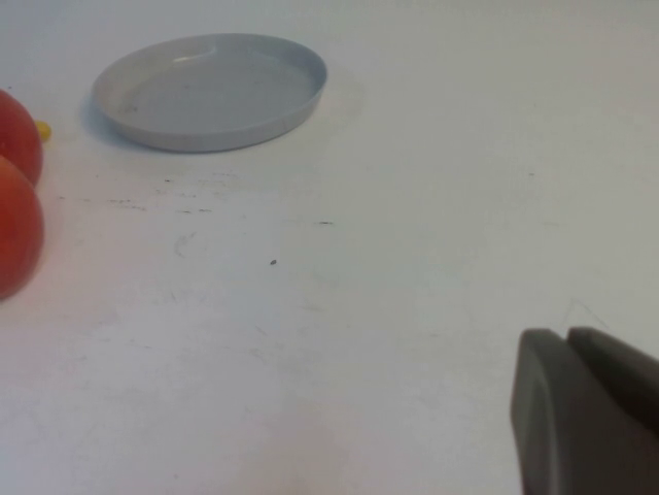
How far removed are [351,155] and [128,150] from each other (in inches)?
6.32

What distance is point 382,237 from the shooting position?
0.360 metres

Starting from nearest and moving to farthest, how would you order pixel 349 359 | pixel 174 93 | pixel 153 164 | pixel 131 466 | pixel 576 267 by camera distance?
pixel 131 466 → pixel 349 359 → pixel 576 267 → pixel 153 164 → pixel 174 93

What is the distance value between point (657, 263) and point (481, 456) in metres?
0.161

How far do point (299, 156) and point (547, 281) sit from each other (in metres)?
0.191

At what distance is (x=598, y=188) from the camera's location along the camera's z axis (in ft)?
1.280

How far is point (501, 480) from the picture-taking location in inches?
9.56

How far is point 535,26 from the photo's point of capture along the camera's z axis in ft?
1.966

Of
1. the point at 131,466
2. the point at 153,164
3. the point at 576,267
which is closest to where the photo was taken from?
the point at 131,466

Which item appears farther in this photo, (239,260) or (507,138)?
(507,138)

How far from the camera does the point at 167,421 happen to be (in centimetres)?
26.9

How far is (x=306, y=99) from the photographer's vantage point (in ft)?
1.607

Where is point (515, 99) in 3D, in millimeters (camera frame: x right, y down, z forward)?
(145, -125, 485)

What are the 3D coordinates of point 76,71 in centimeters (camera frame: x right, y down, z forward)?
(-22.2, -16.8, 55.9)

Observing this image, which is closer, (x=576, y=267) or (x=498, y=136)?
(x=576, y=267)

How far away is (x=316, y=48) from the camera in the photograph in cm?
57.9

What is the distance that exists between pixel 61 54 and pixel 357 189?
0.359 metres

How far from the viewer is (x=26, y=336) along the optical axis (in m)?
0.311

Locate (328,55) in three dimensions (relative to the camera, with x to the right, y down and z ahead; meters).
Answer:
(0.001, -0.186, 0.566)

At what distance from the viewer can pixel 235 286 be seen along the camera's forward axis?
334 millimetres

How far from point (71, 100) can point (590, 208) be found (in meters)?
0.403

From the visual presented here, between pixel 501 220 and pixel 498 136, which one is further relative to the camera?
pixel 498 136

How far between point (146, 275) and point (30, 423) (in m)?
0.099
